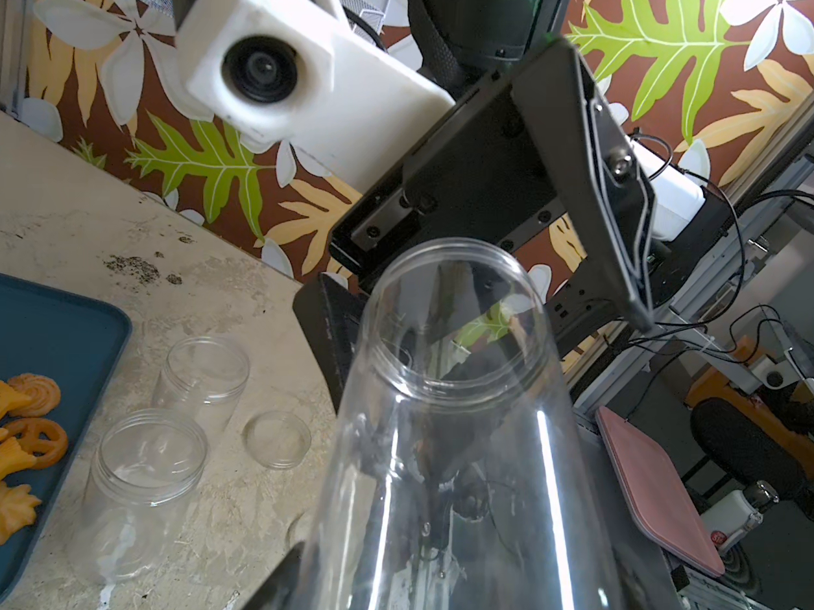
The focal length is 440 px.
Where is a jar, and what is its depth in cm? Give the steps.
Pixel: (154, 449)
Opposite edges: (105, 583), (168, 410)
Span in the image = sqrt((168 - 105)^2 + (583 - 410)^2) = 184 px
Physical span ≈ 13.4 cm
Depth = focal length * physical span / span in the image = 440 * 13.4 / 184 = 32.0 cm
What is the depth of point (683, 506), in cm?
86.3
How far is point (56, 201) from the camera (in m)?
0.561
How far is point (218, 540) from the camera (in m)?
0.387
